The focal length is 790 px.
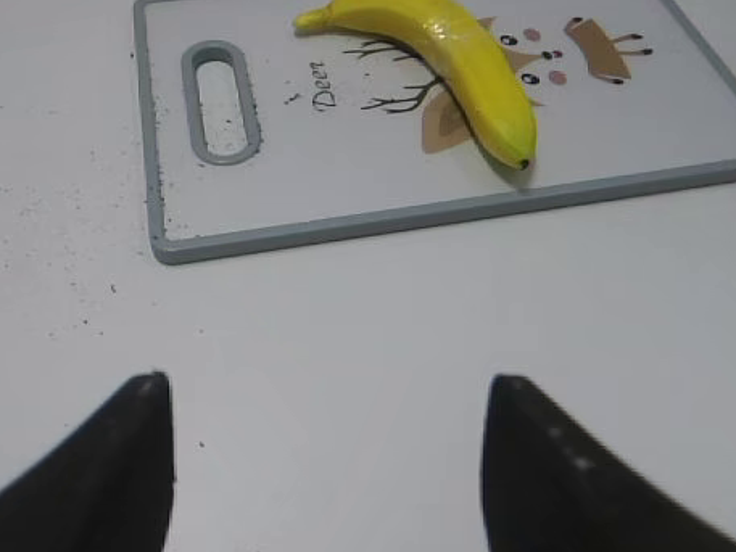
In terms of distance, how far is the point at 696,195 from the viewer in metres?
0.441

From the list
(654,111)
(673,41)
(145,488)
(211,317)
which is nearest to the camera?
(145,488)

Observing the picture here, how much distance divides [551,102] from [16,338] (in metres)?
0.326

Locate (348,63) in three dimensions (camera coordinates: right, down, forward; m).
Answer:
(-0.012, -0.135, 0.493)

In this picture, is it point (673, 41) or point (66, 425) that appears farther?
point (673, 41)

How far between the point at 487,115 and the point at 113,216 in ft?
0.694

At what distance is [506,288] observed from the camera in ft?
1.322

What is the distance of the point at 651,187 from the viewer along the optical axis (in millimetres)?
441

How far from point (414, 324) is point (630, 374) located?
10.0cm

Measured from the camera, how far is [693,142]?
45.9 cm

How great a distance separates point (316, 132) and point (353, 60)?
0.068 m

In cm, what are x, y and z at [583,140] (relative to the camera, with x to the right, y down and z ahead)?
(12.3, -7.8, 45.8)

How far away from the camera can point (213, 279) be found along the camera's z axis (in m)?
0.403

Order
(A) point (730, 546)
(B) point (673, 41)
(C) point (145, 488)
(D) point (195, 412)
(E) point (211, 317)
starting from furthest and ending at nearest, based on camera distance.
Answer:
(B) point (673, 41) → (E) point (211, 317) → (D) point (195, 412) → (C) point (145, 488) → (A) point (730, 546)

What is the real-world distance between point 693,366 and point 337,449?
0.554ft

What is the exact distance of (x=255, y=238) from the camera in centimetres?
41.0

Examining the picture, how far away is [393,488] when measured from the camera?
13.52 inches

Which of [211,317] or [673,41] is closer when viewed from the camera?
[211,317]

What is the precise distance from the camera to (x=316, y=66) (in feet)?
1.611

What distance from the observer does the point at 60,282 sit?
0.399 meters

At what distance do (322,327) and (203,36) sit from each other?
23.6 centimetres

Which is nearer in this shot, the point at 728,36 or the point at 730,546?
the point at 730,546

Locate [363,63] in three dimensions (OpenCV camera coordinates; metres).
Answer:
(-0.003, -0.135, 0.493)
